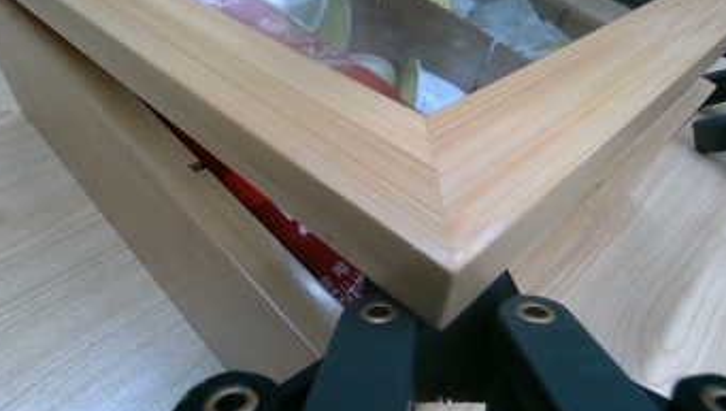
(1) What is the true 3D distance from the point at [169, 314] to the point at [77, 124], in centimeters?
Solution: About 7.2 cm
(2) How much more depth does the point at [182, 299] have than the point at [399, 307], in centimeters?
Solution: About 8.8 cm
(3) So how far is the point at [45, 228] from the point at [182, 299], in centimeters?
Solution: About 7.2 cm
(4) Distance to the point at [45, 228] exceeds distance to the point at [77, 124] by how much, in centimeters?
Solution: About 3.2 cm
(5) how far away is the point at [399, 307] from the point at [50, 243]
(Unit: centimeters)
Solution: About 16.8 cm
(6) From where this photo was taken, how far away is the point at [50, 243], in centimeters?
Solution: About 18.2 cm
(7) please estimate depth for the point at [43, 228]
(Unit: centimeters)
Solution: About 18.6 cm
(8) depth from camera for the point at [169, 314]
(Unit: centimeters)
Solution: About 17.1 cm
